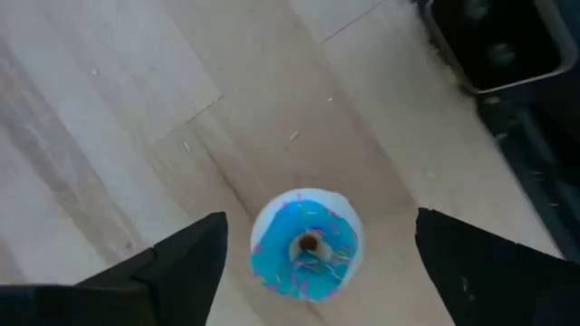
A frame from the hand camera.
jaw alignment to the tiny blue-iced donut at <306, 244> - Left: 0.2 inches; down: 0.8 inches.
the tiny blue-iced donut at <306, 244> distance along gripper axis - 0.5 inches.
